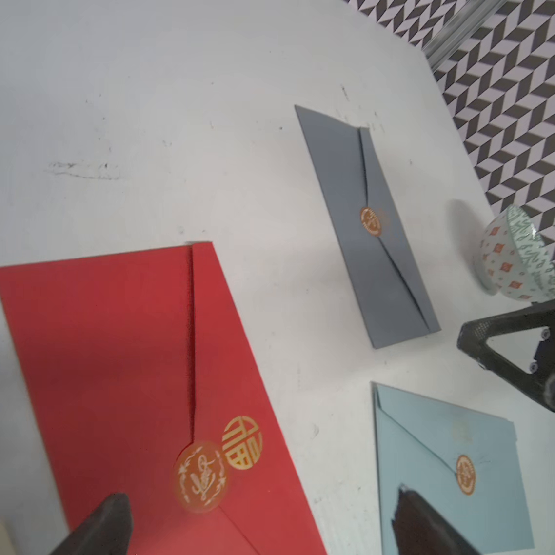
Would the test x > width / 2 evaluate to true for the dark grey envelope? Answer: yes
In pixel coordinates with the origin at the top-left and y increasing downward, which has the smaller y value: the round orange seal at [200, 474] or the dark grey envelope? Answer: the dark grey envelope
To widen the gap between the round orange seal and the dark grey envelope by moving only the round orange seal, should it be shoved right or left in the image? Answer: left
In 'the dark grey envelope is ___ the camera than the round orange seal', which phrase, farther from or closer to, would make the sentence wrong? Answer: closer to
